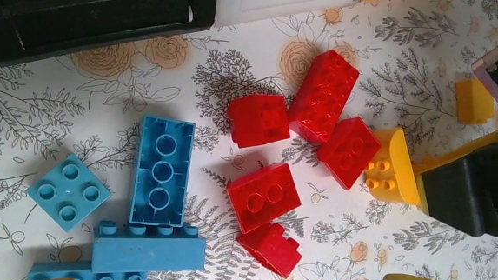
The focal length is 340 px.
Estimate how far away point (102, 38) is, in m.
0.181
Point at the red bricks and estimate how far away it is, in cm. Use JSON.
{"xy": [265, 195], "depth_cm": 22.9}
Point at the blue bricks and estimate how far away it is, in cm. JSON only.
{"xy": [159, 171], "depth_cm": 20.7}
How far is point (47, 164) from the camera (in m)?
0.198
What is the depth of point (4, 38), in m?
0.156
